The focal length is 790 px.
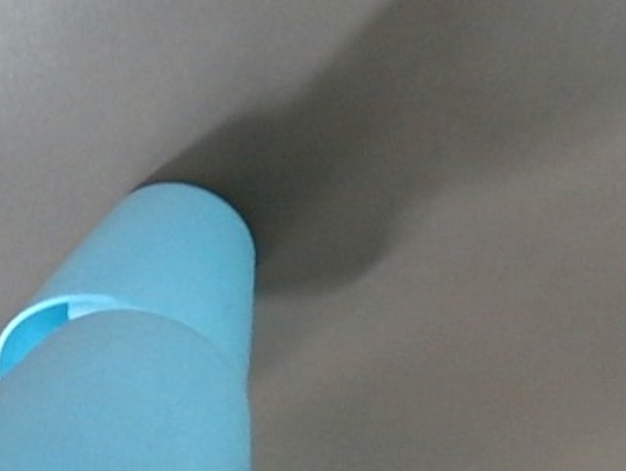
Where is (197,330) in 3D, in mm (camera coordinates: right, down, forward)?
(-28, 23, 192)

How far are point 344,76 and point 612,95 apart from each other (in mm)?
84

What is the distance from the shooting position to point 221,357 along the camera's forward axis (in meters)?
0.187

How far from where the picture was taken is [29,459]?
127 millimetres

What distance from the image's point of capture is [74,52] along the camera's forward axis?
25.8cm

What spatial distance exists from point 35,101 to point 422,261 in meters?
0.147

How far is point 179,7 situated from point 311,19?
0.042 meters

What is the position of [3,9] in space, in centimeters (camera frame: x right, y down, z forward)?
(-10.0, -7.3, 25.3)

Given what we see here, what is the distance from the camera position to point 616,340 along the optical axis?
0.302 metres

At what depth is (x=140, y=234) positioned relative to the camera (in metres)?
0.235

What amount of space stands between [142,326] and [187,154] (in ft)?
0.349

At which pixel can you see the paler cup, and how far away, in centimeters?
(179, 254), 22.5 centimeters

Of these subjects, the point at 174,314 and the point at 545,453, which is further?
the point at 545,453

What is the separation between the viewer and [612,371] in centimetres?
31.0

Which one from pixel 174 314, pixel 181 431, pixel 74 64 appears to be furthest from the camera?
pixel 74 64

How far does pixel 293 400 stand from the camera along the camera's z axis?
33.1cm

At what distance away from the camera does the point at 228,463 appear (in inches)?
6.15

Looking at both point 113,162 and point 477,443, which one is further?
point 477,443
